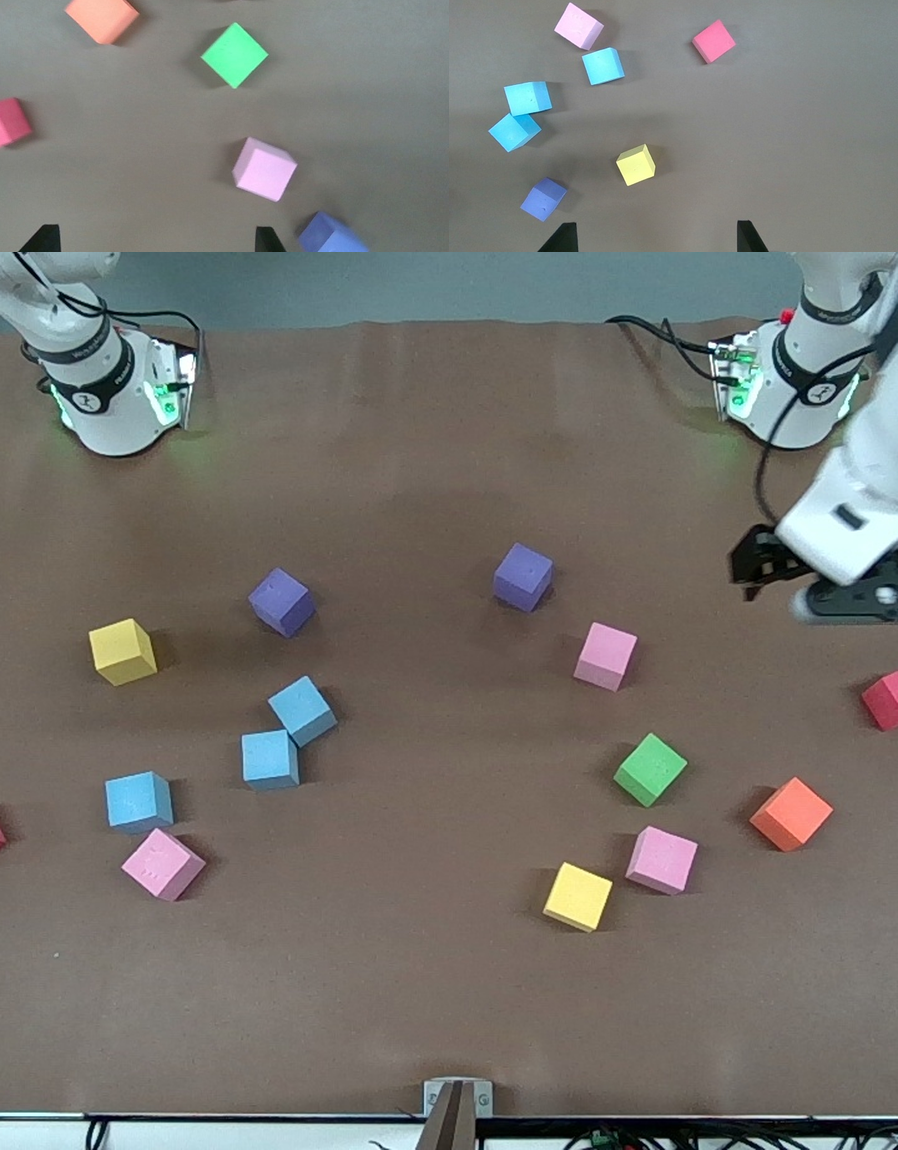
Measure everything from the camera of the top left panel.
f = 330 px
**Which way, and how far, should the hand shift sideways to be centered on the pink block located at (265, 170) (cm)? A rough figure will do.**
right 13 centimeters

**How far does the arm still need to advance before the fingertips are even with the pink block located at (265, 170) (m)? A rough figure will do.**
0.29 meters

